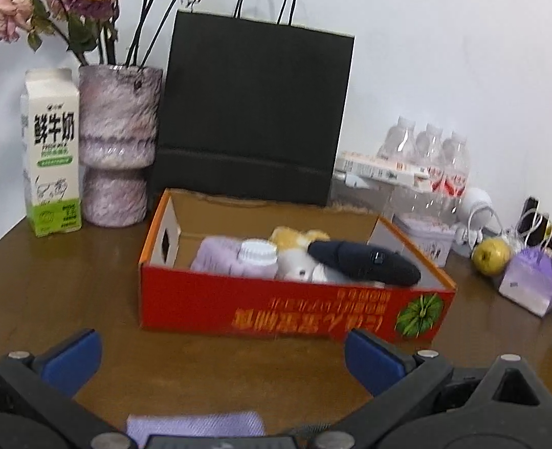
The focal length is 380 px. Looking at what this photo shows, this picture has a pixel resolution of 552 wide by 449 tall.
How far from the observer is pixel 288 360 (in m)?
0.337

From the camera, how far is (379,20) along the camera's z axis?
588mm

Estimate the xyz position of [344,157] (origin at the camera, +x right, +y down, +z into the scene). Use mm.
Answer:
(102, -99, 558)

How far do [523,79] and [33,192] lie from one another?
3.079ft

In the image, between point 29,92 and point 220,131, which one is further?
point 220,131

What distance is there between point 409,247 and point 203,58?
14.64 inches

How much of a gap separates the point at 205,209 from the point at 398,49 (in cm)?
44.3

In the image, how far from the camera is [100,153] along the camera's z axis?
1.557 ft

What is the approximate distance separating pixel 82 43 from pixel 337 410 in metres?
0.529

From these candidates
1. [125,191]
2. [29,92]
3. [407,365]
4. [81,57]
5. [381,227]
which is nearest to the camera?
[407,365]

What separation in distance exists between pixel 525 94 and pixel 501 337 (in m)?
0.552

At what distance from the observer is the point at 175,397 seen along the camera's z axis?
26.9 cm

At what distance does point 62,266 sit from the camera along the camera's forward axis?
40.4 cm

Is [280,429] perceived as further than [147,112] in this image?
No

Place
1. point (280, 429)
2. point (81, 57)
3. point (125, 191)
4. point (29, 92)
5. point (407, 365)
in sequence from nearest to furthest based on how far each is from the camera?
point (407, 365) < point (280, 429) < point (29, 92) < point (81, 57) < point (125, 191)

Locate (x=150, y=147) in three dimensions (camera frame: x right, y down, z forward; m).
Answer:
(-0.177, -0.111, 0.518)

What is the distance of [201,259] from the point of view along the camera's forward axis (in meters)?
0.402

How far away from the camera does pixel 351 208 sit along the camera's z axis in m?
0.589

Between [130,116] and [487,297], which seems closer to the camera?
[130,116]

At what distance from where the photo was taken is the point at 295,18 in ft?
1.871

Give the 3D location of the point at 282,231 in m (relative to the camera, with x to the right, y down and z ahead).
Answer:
(0.008, 0.009, 0.474)

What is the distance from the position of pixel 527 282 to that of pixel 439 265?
0.164 metres

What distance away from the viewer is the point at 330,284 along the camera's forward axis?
0.343 metres
